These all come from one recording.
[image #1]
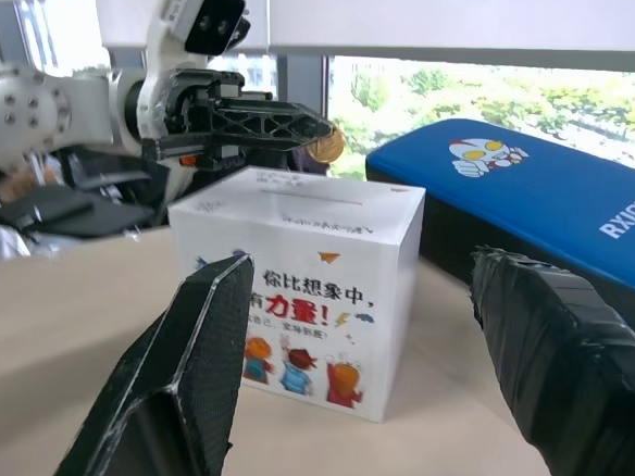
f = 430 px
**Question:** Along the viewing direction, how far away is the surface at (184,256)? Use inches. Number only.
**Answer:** 12.5

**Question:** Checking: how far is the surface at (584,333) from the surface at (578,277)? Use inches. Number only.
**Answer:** 0.7

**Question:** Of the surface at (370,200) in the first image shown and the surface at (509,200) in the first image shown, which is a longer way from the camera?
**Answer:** surface at (509,200) in the first image shown

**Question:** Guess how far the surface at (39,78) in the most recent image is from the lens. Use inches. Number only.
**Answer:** 10.8

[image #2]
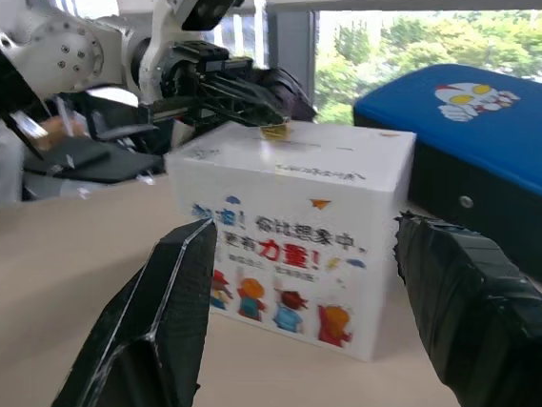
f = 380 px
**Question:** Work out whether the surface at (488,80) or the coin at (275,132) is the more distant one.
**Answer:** surface at (488,80)

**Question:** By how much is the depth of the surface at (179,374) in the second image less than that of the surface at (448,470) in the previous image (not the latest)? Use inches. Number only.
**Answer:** 8.2

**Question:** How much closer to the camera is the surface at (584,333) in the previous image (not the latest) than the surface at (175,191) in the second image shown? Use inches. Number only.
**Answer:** 9.0

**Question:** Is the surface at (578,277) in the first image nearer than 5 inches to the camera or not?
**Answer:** Yes

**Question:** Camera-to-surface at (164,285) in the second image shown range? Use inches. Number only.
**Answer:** 2.7

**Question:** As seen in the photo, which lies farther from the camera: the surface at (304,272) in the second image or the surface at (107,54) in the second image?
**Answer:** surface at (107,54) in the second image

